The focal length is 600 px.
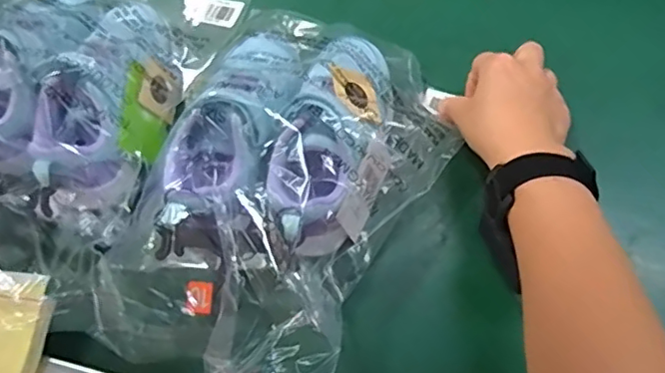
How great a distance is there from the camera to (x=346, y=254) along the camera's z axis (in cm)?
45.9

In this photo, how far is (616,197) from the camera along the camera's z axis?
1.559 ft

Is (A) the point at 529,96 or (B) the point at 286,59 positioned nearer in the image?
(A) the point at 529,96

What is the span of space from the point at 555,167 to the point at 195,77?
0.921 ft

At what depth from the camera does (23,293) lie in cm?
41.7

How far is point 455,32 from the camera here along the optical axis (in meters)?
0.559

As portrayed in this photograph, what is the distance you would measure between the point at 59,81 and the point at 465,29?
0.351m

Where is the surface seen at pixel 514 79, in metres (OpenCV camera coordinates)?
(0.135, -0.079, 0.437)

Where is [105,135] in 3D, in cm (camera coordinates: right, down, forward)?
(-17.0, -3.8, 45.9)

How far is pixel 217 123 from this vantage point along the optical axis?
0.442 meters

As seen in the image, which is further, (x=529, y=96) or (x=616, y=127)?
(x=616, y=127)

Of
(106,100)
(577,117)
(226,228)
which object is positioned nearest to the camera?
(226,228)

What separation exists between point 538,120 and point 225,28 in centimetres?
26.4

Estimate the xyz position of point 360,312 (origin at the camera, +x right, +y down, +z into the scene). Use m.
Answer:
(0.021, 0.094, 0.441)

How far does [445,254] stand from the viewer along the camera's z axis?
45.8 cm

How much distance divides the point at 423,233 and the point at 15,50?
34.0cm

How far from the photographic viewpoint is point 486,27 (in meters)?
0.556

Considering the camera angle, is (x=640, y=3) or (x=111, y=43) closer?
(x=111, y=43)

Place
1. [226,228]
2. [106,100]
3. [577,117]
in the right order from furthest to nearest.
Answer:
[577,117]
[106,100]
[226,228]

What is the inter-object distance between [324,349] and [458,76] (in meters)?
0.296

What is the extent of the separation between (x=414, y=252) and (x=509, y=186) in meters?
0.117

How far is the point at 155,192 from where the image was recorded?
45.7 centimetres

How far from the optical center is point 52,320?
0.416 meters
